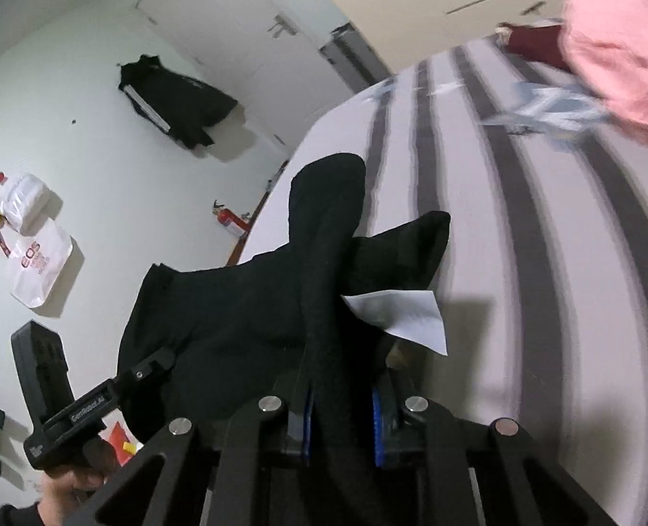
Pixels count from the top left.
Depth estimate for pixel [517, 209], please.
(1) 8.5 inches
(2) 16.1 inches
1
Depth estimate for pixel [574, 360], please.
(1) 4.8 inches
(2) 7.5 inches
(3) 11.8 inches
1
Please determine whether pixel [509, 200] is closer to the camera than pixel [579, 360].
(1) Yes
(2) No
2
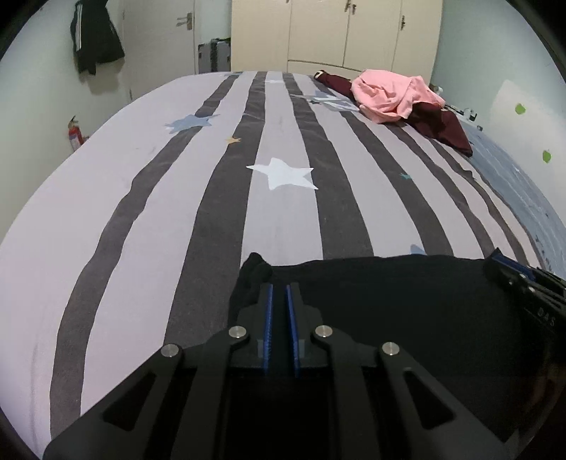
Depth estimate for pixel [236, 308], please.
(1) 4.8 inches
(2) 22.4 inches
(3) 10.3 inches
1
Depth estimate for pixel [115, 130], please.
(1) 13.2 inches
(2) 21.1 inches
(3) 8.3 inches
1
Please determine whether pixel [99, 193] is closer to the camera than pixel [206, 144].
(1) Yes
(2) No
1
